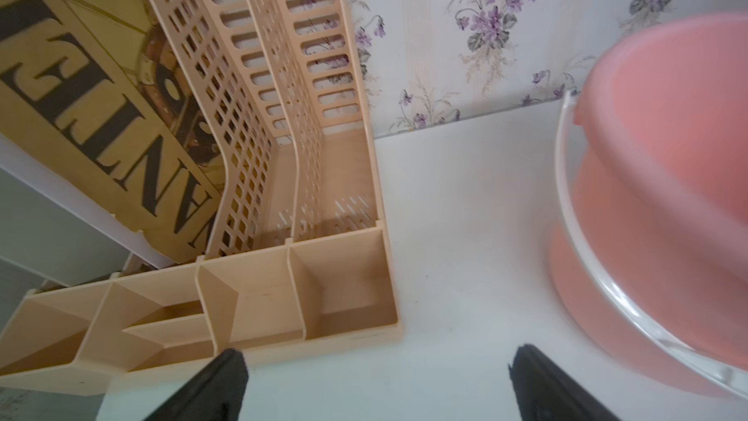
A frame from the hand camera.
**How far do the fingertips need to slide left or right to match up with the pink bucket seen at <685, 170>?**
Right by 27.1 cm.

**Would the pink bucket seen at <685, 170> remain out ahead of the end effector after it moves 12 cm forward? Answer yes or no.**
Yes.

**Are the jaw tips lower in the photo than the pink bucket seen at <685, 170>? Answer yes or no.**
Yes.

